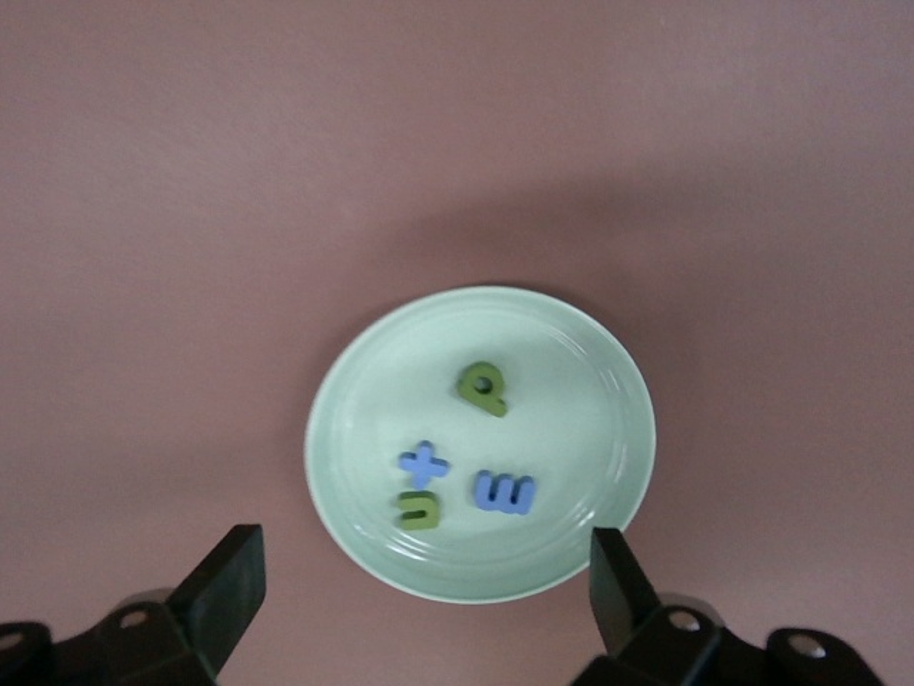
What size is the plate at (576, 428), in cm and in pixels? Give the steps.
Real size ~ 19.9 cm
Edges: (304, 445), (654, 445)
Size in pixels = 654 - 304 = 350 px
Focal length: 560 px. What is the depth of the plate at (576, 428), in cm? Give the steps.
Depth = focal length * real size / size in pixels = 560 * 19.9 / 350 = 31.8 cm
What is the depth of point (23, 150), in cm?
27.7
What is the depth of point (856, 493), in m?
0.374
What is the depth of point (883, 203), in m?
0.318
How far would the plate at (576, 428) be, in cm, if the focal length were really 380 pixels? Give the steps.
Depth = focal length * real size / size in pixels = 380 * 19.9 / 350 = 21.6 cm
